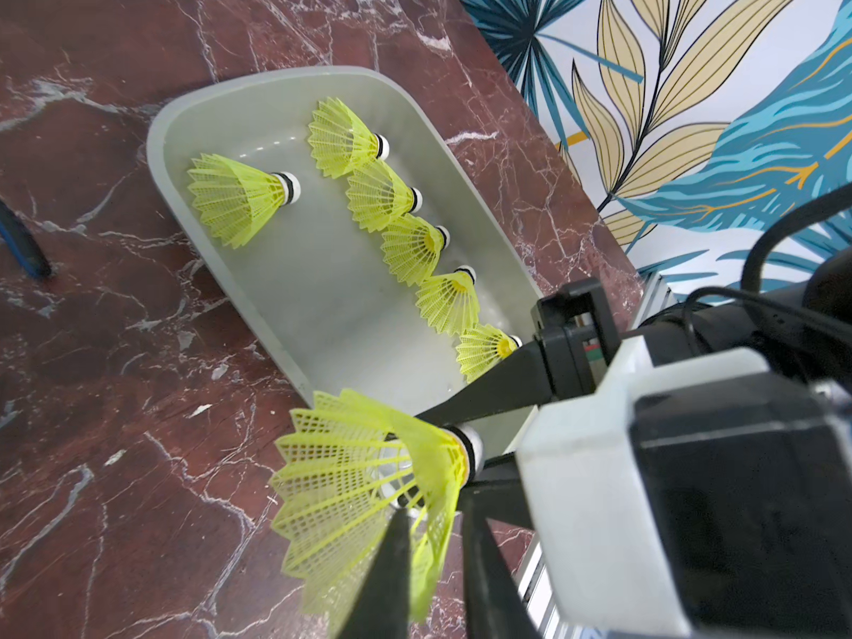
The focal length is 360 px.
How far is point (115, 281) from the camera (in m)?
0.25
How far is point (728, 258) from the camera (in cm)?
61.7
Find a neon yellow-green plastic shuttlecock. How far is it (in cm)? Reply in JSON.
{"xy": [346, 145], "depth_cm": 34.6}
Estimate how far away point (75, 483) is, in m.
0.21
